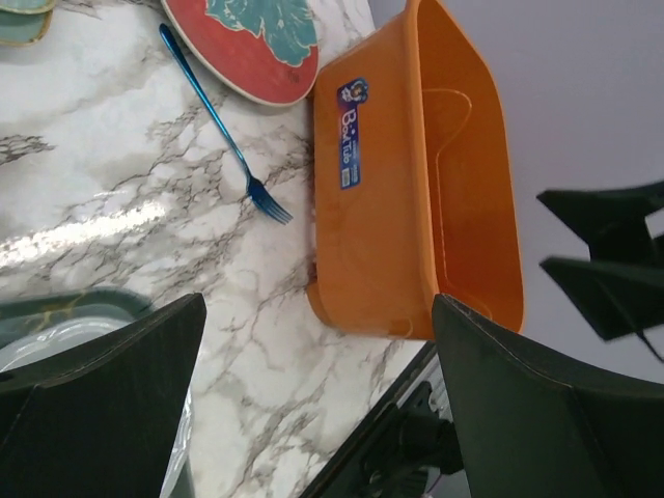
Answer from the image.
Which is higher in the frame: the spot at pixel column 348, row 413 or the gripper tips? In the frame, the gripper tips appear higher than the spot at pixel column 348, row 413.
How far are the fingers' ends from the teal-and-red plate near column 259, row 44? About 39.6 centimetres from the teal-and-red plate.
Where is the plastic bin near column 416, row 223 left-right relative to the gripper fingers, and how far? Roughly 7.9 centimetres to the right.
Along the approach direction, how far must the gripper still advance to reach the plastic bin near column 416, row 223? 17.0 centimetres.
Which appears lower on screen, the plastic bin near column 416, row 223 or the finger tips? In the photo, the finger tips appear lower than the plastic bin near column 416, row 223.
